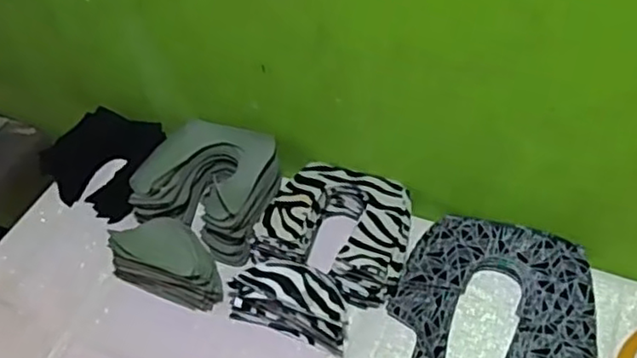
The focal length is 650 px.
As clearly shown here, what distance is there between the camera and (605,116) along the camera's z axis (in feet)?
1.87

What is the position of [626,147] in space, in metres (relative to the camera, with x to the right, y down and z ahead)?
(0.276, -0.028, 0.586)

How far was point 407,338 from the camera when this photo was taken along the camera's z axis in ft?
2.18

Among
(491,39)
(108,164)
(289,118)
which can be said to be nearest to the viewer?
(491,39)

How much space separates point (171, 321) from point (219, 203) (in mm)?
138

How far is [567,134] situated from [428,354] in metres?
0.25

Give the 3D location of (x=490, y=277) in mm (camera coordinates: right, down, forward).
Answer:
(191, 109, 724)

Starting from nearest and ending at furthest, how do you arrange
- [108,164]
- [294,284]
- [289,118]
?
[294,284], [289,118], [108,164]

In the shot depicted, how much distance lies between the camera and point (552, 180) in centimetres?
65.4

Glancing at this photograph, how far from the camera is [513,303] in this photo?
2.287ft

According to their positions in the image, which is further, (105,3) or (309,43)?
(105,3)

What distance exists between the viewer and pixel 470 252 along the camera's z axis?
2.312ft

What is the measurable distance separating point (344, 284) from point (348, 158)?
0.505ft

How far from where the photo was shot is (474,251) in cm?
70.4

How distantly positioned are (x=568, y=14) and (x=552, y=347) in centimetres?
30.9

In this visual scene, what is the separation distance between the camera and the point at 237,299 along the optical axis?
708mm

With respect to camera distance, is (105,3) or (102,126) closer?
(105,3)

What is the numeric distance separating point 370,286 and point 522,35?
0.30 metres

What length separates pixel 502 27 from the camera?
0.55 metres

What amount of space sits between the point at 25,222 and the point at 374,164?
0.43 metres

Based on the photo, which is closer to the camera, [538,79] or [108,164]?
[538,79]

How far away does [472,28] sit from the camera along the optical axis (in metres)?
0.56

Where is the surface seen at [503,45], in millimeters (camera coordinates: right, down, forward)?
(160, -115, 564)
